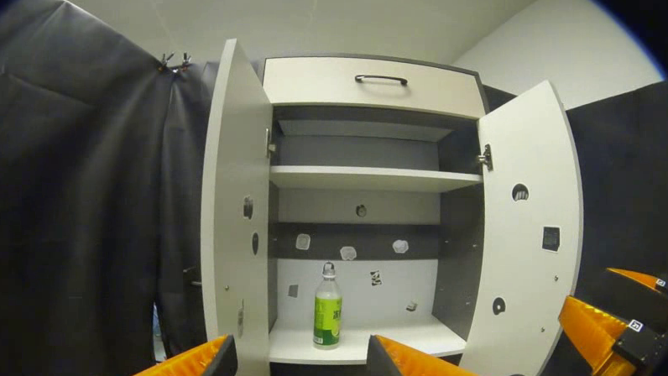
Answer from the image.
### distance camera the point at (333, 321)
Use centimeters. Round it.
51 centimeters

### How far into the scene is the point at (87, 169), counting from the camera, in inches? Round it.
18 inches

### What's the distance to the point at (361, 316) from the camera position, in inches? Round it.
28 inches

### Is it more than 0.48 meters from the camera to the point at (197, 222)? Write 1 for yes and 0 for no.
1

